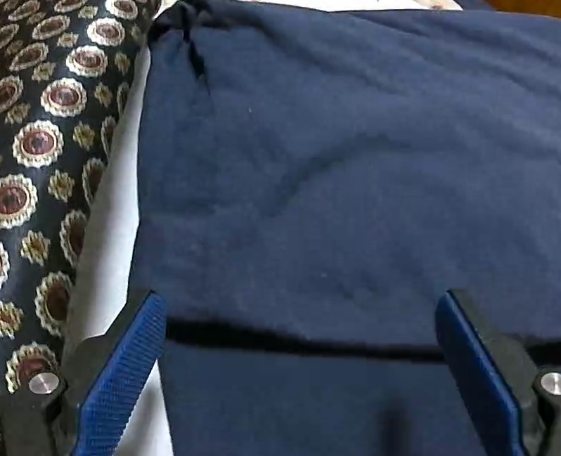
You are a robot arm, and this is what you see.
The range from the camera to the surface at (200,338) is 14 centimetres.
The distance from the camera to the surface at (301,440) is 13 centimetres.
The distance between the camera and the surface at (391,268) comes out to 17 centimetres.
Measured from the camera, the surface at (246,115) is 20 centimetres away.
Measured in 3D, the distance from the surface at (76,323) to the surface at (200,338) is 5 centimetres.
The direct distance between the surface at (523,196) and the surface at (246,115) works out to 15 centimetres.
